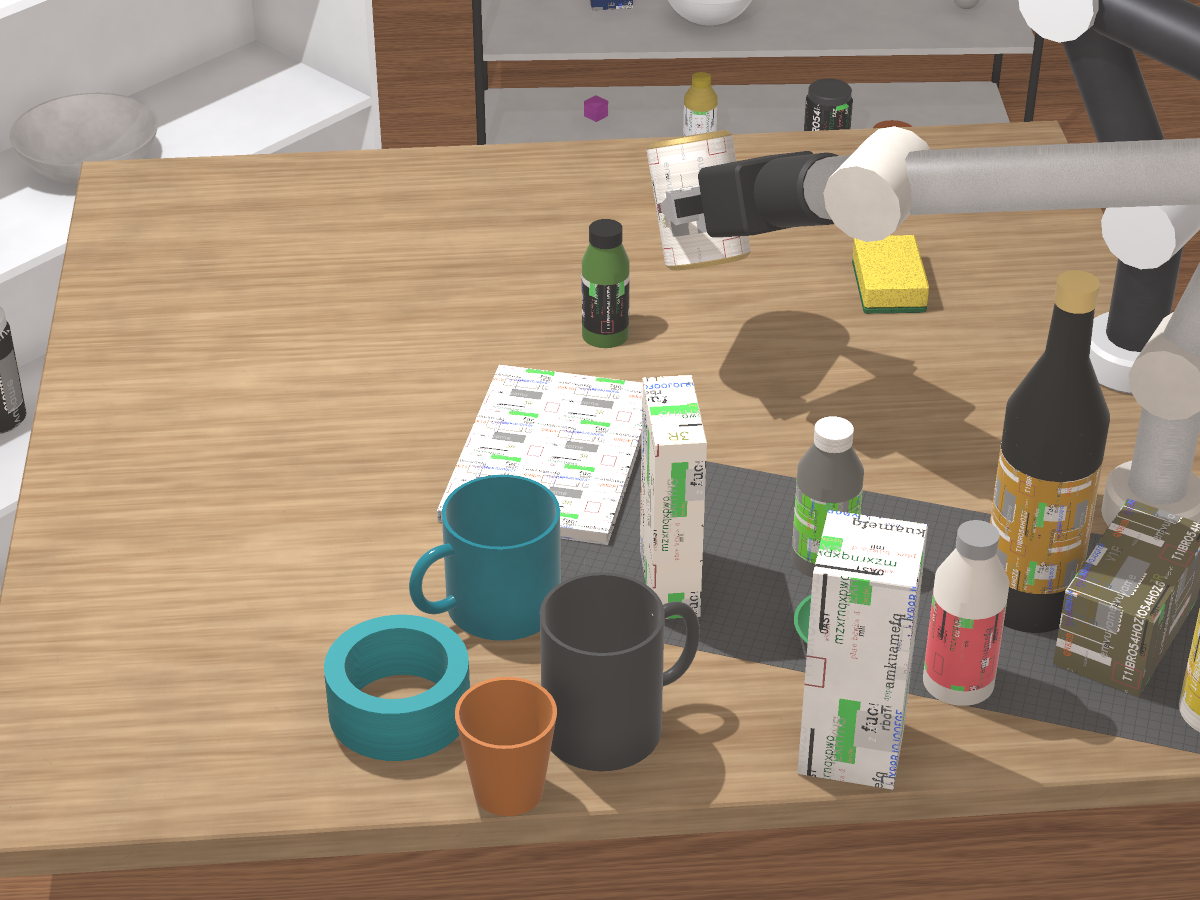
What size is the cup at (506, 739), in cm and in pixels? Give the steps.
Real span ~ 9.7 cm
Edge pixels: (506, 677), (506, 815)
Span in pixels = 815 - 677 = 138 px
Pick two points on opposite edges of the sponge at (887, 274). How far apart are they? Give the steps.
Real span ~ 6.5 cm
Edge pixels: (855, 275), (925, 273)
Span in pixels = sqrt((925 - 855)**2 + (275 - 273)**2) = 70 px
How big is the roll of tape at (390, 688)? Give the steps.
Real span ~ 10.3 cm
Edge pixels: (326, 688), (468, 688)
Span in pixels = 468 - 326 = 142 px
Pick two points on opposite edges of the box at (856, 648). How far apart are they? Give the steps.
Real span ~ 7.2 cm
Edge pixels: (808, 643), (912, 655)
Span in pixels = sqrt((912 - 808)**2 + (655 - 643)**2) = 105 px
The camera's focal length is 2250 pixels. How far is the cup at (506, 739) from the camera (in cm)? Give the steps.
Depth = focal length * real span / span in pixels = 2250 * 9.7 / 138 = 158.2 cm
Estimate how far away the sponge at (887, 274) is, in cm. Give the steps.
Depth = focal length * real span / span in pixels = 2250 * 6.5 / 70 = 208.9 cm
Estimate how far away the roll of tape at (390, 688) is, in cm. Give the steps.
Depth = focal length * real span / span in pixels = 2250 * 10.3 / 142 = 163.2 cm
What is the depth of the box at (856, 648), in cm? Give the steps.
Depth = focal length * real span / span in pixels = 2250 * 7.2 / 105 = 154.3 cm
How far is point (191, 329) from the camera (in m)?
2.078
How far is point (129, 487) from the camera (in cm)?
189.3
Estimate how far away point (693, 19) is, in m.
3.460
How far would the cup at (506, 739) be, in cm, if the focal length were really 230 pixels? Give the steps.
Depth = focal length * real span / span in pixels = 230 * 9.7 / 138 = 16.2 cm
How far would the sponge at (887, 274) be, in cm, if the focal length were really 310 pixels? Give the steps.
Depth = focal length * real span / span in pixels = 310 * 6.5 / 70 = 28.8 cm
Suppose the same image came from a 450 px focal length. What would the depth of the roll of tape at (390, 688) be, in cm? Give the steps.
Depth = focal length * real span / span in pixels = 450 * 10.3 / 142 = 32.6 cm
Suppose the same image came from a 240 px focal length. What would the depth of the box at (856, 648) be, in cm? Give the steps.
Depth = focal length * real span / span in pixels = 240 * 7.2 / 105 = 16.5 cm
